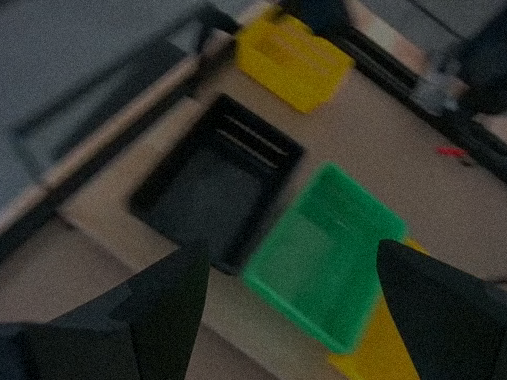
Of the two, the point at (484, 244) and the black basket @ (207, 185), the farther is the point at (484, 244).
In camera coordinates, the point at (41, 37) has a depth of 138.8 cm.
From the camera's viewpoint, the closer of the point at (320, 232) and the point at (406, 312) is the point at (406, 312).
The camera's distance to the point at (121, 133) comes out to 41.0 cm.
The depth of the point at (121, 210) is 34.2 cm.
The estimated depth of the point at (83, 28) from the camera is 146.5 cm.
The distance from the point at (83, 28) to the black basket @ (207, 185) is 144.5 cm.
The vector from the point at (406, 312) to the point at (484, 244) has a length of 55.7 cm.
